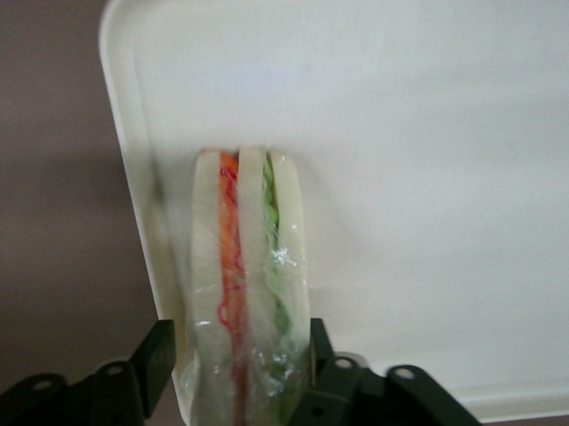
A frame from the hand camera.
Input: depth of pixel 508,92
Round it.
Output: 18 cm.
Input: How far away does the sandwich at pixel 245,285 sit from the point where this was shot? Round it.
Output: 14 cm.
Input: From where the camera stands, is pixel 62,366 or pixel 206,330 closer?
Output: Pixel 206,330.
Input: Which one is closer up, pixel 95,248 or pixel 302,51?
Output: Pixel 302,51.
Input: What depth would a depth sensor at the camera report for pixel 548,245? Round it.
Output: 20 cm.
